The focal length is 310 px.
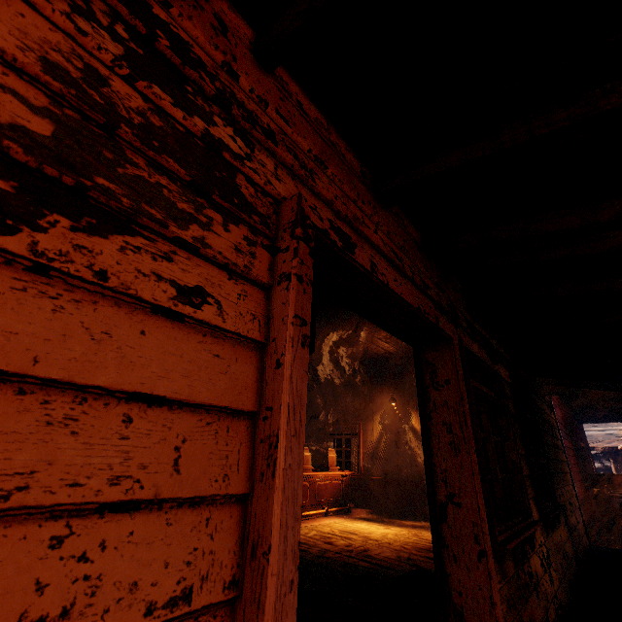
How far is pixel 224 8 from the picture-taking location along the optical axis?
1.35 m

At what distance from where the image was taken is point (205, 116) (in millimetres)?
1081

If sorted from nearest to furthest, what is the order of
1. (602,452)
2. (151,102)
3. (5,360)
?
1. (5,360)
2. (151,102)
3. (602,452)

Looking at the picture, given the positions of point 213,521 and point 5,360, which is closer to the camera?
point 5,360

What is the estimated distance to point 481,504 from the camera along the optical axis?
185 cm

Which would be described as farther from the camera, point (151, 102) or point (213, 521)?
point (151, 102)

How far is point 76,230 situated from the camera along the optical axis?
69cm

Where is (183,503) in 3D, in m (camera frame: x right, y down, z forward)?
(-0.30, 0.45, 0.72)

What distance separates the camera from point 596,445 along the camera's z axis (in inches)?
835

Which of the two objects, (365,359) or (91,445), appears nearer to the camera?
(91,445)

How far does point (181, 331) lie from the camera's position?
0.83 metres

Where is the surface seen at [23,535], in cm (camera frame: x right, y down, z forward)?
(-48, 38, 52)

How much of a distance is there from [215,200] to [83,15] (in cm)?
55

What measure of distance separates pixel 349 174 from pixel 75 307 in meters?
1.62

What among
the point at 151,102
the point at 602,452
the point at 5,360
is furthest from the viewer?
the point at 602,452

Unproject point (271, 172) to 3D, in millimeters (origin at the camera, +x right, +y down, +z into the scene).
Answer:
(-163, -574, 1290)

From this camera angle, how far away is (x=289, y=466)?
32.6 inches

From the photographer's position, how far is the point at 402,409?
9656mm

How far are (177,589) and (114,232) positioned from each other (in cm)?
81

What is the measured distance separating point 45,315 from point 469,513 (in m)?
2.26

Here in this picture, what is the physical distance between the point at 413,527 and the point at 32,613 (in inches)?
325

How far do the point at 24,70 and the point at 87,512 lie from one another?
0.95 m

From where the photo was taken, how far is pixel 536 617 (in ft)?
8.17
